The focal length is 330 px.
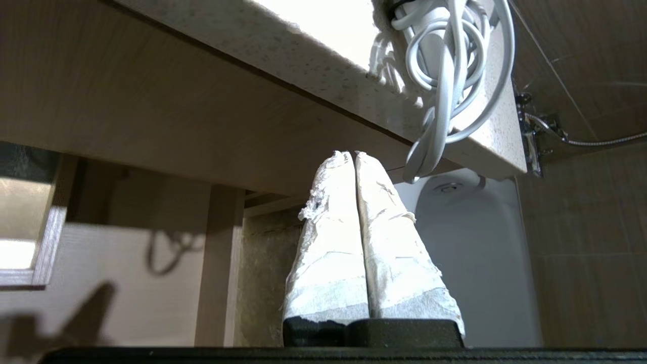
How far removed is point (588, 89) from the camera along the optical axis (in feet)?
2.244

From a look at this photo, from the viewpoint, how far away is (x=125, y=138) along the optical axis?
30.8 centimetres

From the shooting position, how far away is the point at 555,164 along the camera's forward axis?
1061 mm

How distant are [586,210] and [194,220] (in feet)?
3.689

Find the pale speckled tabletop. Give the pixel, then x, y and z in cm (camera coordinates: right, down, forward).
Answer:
[323, 75], at (-0.1, -5.6, 17.0)

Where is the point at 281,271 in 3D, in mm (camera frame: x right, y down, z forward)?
(-94, 186, 696)

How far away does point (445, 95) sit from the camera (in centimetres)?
13.0

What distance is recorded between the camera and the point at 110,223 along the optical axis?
0.603 metres

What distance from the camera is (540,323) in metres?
1.023

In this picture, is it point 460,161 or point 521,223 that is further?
point 521,223

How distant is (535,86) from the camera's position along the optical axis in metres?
0.671

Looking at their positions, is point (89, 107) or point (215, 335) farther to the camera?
point (215, 335)

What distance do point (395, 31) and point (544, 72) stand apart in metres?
0.586

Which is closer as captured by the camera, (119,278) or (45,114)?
(45,114)

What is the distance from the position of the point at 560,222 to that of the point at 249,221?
0.966 metres

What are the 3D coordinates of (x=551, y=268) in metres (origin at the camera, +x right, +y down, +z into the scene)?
(0.716, 0.270, 1.029)

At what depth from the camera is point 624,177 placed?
3.093 feet

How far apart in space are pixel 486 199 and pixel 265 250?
25.67 inches
